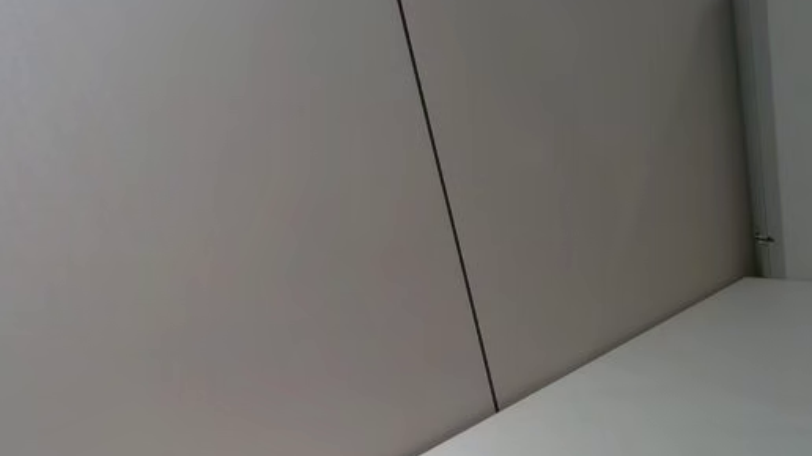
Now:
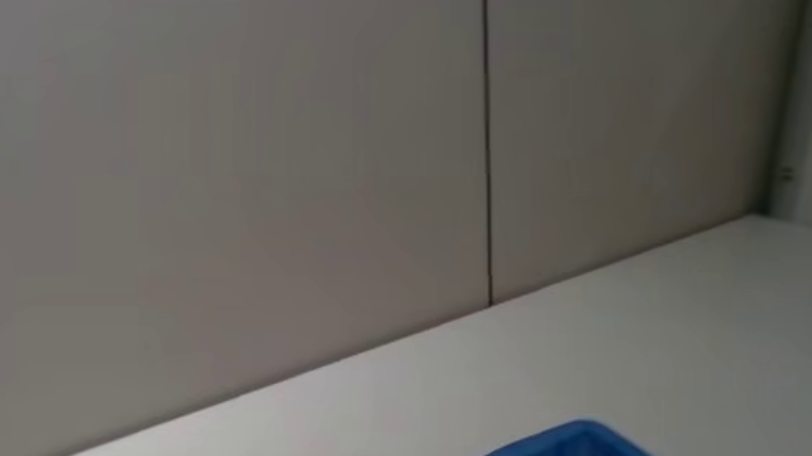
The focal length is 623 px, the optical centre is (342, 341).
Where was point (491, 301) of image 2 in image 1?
[497, 406]
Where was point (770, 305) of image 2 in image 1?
[776, 370]
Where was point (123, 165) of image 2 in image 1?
[117, 342]
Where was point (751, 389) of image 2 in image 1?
out of view
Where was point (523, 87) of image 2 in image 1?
[485, 204]
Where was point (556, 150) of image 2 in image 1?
[530, 254]
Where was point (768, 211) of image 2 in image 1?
[760, 272]
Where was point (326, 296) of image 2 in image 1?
[329, 430]
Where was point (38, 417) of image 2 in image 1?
out of view
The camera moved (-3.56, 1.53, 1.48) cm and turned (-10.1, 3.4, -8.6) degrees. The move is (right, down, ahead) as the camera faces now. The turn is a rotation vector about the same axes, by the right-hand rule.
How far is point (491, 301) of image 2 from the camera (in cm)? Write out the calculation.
Same point in image 1: (497, 406)
Lens distortion: small
Corrected for the turn = (497, 406) rotated by (10.1, -3.4, 8.6) degrees = (454, 315)
Disparity in x = 454 − 491 = -37 px
Pixels from centre = 454 − 342 = 112 px
Depth = (focal length × move right − pixels from centre × move ahead) / disparity = (623 × (-3.56) − 112 × 1.48) / (-37) = (-2217.88 − 165.76) / (-37) = -2383.64 / (-37) = 64.4 cm
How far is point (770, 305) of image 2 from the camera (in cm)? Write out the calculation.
Same point in image 1: (776, 370)
Lens distortion: small
Corrected for the turn = (776, 370) rotated by (10.1, -3.4, 8.6) degrees = (722, 321)
Disparity in x = 722 − 770 = -48 px
Pixels from centre = 722 − 342 = 380 px
Depth = (focal length × move right − pixels from centre × move ahead) / disparity = (623 × (-3.56) − 380 × 1.48) / (-48) = (-2217.88 − 562.4) / (-48) = -2780.28 / (-48) = 57.9 cm
